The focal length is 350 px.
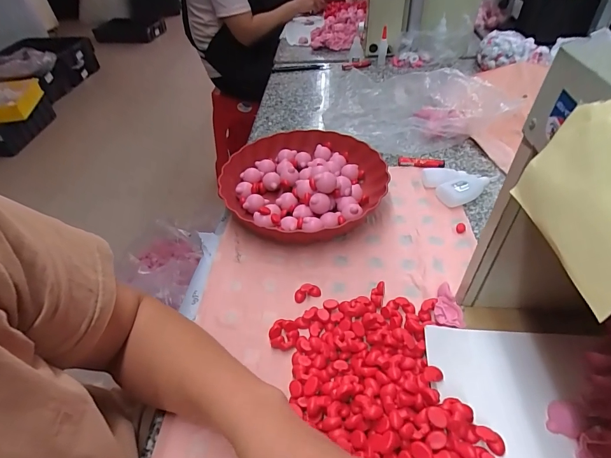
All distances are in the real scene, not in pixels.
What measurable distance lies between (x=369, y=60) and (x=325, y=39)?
0.649 feet

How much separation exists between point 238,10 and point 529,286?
130.4 cm

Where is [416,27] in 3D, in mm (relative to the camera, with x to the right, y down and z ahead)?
(292, -531, 931)

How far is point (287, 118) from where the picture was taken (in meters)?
0.77

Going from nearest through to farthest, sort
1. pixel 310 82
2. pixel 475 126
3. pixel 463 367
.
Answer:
1. pixel 463 367
2. pixel 475 126
3. pixel 310 82

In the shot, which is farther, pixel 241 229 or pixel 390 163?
pixel 390 163

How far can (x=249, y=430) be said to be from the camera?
251 millimetres

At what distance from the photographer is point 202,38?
1.40 metres

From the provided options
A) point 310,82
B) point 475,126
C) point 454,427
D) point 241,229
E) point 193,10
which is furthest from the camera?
point 193,10

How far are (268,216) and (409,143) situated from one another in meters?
0.31

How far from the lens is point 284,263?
1.537 ft

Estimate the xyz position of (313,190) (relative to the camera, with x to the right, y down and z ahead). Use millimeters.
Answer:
(11, -54, 496)

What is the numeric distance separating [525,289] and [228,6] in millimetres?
1380

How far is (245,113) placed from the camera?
5.013 feet

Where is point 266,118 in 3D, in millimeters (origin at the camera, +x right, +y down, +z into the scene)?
(-84, -238, 763)

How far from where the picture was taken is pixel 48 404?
0.651 feet

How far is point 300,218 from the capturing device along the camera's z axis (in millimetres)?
477

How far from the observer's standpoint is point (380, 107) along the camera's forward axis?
70.7 cm

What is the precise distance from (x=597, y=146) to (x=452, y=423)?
0.770 feet

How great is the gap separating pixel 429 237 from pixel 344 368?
22.5 cm

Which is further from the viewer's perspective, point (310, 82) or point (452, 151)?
point (310, 82)

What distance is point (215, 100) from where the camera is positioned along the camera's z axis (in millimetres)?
1632
